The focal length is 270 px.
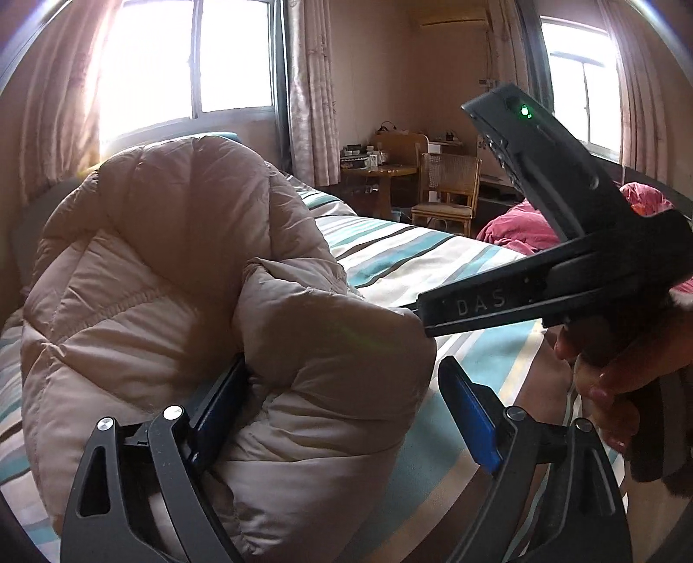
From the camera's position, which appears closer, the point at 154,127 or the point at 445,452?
the point at 445,452

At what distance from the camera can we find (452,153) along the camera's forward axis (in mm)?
2205

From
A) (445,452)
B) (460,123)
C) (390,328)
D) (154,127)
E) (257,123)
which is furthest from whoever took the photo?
(460,123)

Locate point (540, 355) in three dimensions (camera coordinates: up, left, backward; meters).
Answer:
(-0.066, -0.189, -0.208)

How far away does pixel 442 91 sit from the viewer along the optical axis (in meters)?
1.963

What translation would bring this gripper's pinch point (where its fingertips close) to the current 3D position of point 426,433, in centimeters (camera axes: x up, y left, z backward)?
(-6.2, -5.3, -2.4)

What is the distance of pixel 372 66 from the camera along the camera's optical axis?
5.394 feet

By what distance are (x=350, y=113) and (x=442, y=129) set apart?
105.5cm

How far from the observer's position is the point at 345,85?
1.569 meters

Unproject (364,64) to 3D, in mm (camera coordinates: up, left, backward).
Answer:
(1803, -133, -1592)

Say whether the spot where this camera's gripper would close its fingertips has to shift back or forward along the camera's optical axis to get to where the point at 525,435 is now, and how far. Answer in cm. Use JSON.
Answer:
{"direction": "back", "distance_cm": 7.4}

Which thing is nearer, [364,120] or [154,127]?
[154,127]

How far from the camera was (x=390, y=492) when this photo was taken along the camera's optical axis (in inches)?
4.81

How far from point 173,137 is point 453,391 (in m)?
1.516

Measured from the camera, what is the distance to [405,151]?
1.759m

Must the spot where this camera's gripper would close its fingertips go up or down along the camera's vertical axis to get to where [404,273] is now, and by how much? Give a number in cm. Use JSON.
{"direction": "up", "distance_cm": 5.4}

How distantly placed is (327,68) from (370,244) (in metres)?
1.420

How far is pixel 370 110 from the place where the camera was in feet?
5.935

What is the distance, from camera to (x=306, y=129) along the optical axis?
1.280m

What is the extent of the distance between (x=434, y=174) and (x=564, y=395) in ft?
5.833

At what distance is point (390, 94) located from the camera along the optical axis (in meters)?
1.878

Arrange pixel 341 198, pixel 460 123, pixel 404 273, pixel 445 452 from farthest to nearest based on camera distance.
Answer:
pixel 460 123
pixel 341 198
pixel 404 273
pixel 445 452

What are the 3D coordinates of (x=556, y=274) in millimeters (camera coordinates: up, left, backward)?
(4, -61, -62)

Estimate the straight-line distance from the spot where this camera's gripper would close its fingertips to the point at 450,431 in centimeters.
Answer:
9.5

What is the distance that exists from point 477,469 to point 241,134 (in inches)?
64.30

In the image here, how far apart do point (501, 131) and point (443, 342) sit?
7.60 inches

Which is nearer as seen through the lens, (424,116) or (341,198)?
(341,198)
